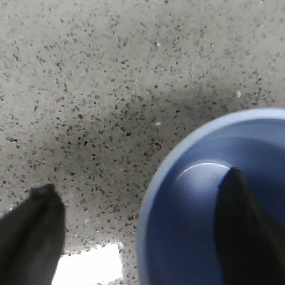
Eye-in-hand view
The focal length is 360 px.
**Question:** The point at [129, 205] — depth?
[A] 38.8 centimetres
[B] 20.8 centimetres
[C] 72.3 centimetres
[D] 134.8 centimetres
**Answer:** B

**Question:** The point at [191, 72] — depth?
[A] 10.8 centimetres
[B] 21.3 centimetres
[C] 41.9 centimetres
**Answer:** B

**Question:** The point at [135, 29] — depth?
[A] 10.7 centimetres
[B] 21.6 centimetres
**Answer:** B

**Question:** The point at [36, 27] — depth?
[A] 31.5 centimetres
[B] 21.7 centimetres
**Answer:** B

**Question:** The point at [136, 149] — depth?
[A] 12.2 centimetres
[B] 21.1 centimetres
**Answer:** B

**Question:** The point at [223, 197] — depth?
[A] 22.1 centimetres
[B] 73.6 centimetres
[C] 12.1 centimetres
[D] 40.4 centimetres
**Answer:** C

